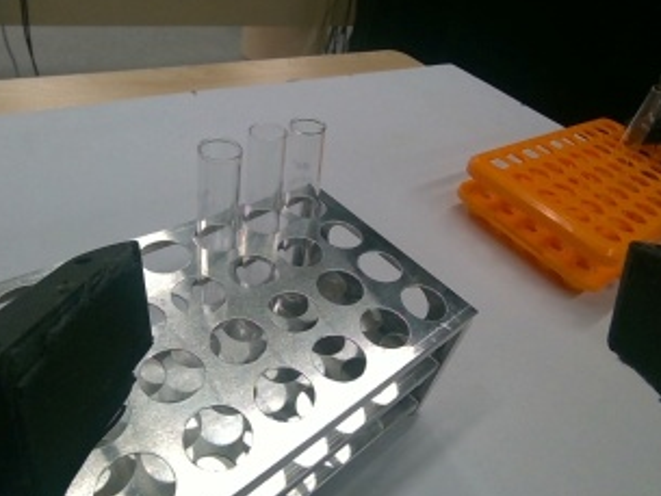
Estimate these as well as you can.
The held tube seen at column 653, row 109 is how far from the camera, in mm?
353 mm
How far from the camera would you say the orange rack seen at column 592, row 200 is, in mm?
337 mm
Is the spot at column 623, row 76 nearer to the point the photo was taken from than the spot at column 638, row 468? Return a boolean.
False
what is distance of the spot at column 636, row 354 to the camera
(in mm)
87 mm
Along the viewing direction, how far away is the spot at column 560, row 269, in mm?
321 mm
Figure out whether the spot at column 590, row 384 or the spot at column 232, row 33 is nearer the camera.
The spot at column 590, row 384
